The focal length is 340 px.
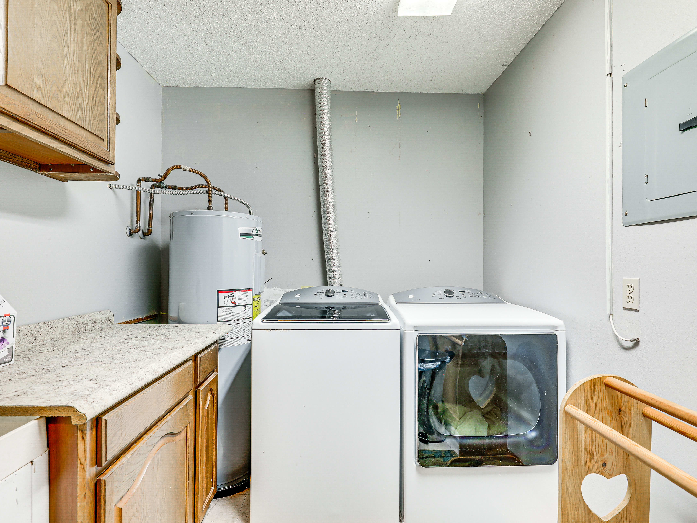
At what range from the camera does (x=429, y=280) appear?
7.52 feet

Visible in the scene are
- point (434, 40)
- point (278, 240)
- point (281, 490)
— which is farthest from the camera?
point (278, 240)

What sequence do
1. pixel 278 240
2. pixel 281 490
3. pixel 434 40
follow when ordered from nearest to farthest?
1. pixel 281 490
2. pixel 434 40
3. pixel 278 240

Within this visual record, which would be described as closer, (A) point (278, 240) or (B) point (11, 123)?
(B) point (11, 123)

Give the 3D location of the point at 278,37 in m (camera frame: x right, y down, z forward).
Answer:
(-0.35, -1.11, 1.71)

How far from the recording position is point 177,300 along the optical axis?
163 cm

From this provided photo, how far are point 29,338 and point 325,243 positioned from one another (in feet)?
4.63

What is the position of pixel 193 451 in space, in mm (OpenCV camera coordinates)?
(-601, 736, 1322)

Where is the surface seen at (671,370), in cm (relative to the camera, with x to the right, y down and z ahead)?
(94, 32, 102)

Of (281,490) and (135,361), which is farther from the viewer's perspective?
(281,490)

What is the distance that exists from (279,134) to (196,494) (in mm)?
1957

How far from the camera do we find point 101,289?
5.14 feet

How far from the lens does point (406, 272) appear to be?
7.52 feet

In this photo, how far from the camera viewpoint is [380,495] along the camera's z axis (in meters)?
1.44

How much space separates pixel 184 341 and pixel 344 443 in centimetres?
77

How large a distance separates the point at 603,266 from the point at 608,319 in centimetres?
19

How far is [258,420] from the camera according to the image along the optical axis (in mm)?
1434

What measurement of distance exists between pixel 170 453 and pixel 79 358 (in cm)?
42

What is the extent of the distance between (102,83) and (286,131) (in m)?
1.16

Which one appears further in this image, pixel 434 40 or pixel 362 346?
pixel 434 40

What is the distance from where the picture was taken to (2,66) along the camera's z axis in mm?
795

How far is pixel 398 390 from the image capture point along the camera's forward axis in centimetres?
145

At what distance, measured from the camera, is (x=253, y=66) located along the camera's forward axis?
6.44 ft
